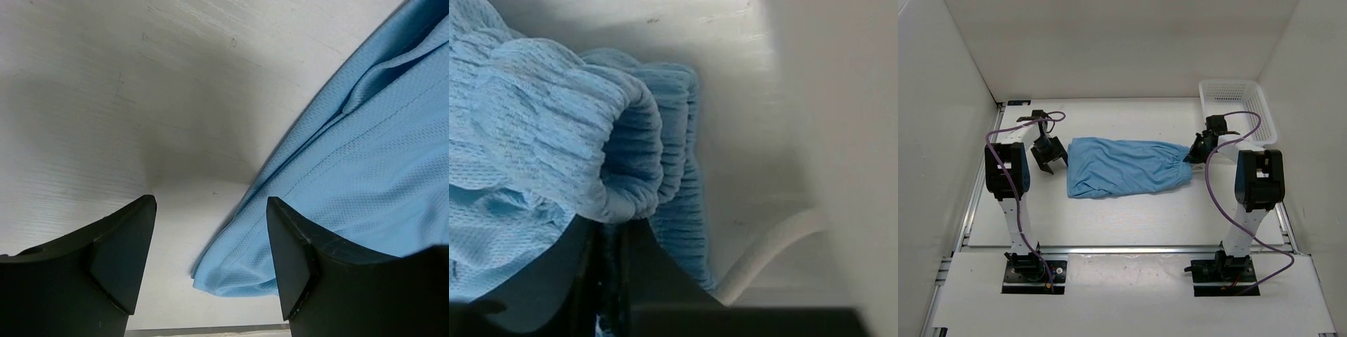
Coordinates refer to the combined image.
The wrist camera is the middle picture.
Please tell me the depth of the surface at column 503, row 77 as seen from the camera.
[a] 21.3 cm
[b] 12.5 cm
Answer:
b
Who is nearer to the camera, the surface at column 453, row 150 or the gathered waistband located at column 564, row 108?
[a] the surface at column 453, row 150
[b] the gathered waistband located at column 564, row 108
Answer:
b
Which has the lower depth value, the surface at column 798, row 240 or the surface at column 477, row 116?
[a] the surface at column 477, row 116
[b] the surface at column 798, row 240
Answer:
a
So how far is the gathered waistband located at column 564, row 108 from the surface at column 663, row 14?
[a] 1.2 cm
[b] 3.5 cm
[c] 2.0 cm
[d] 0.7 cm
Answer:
b
